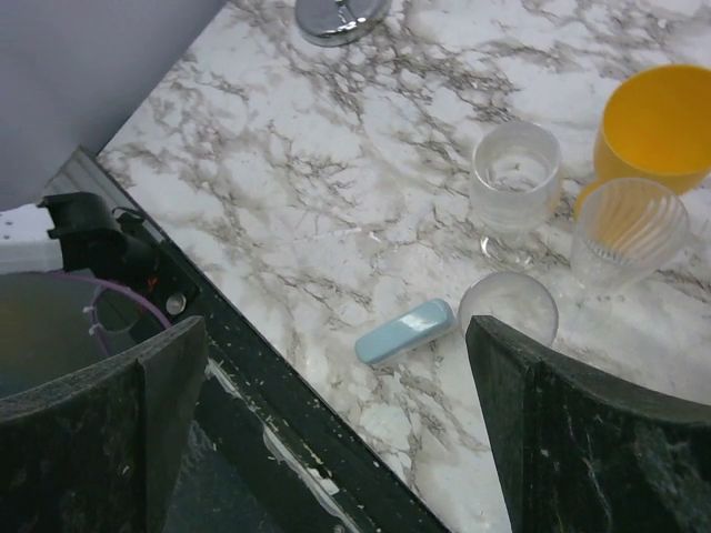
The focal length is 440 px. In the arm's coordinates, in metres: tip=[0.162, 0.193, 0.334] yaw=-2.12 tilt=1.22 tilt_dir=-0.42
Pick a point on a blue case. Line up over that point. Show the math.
Blue case: pixel (430, 319)
Going straight down, the gripper lands at: (451, 380)
Gap right in the picture ≈ -0.010 m
Gap up in the picture ≈ 0.054 m
Picture right, in the arm's axes = (cos(yaw), sin(yaw)) = (cos(-2.12), sin(-2.12)) = (-0.522, -0.853)
Picture up, in the arm's axes = (-sin(yaw), cos(yaw)) = (0.853, -0.522)
Move = gap right · picture right + gap up · picture up = -0.010 · (-0.522, -0.853) + 0.054 · (0.853, -0.522) = (0.051, -0.020) m
Goal = tip + move = (0.162, 0.193) + (0.051, -0.020) = (0.213, 0.173) m
Length of the move = √(0.051² + (-0.020)²) = 0.055 m
Lined up already (within 0.02 m)? 0.055 ≥ 0.02, so no
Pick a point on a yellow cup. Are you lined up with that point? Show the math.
Yellow cup: pixel (656, 128)
Going straight down, the gripper lands at: (451, 380)
Gap right in the picture ≈ 0.180 m
Gap up in the picture ≈ 0.168 m
Picture right, in the arm's axes = (cos(yaw), sin(yaw)) = (cos(-2.12), sin(-2.12)) = (-0.522, -0.853)
Picture up, in the arm's axes = (-sin(yaw), cos(yaw)) = (0.853, -0.522)
Move = gap right · picture right + gap up · picture up = 0.180 · (-0.522, -0.853) + 0.168 · (0.853, -0.522) = (0.049, -0.241) m
Goal = tip + move = (0.162, 0.193) + (0.049, -0.241) = (0.211, -0.048) m
Length of the move = √(0.049² + (-0.241)²) = 0.246 m
Lined up (within 0.02 m)? 0.246 ≥ 0.02, so no
